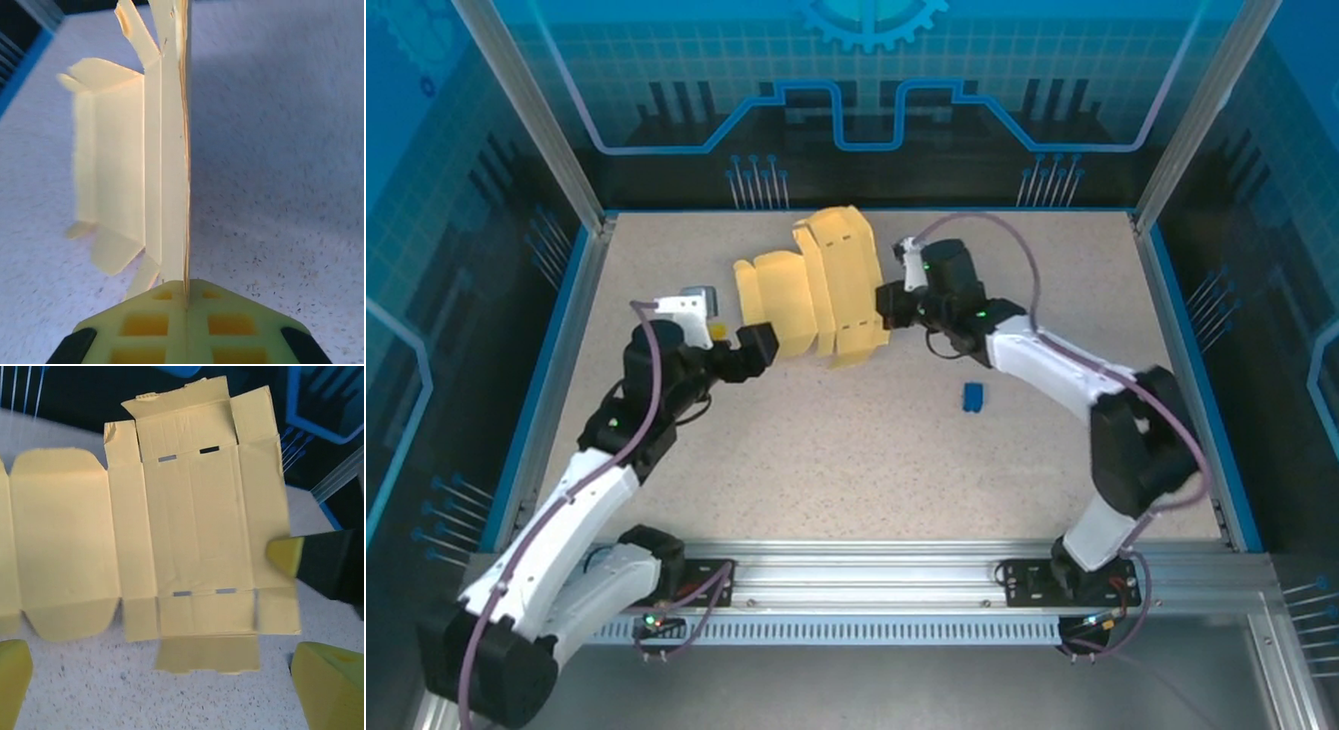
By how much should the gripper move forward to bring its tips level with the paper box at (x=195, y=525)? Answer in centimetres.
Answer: 21.3 centimeters.
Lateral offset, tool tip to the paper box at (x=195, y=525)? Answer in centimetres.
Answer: Right 3.4 centimeters.
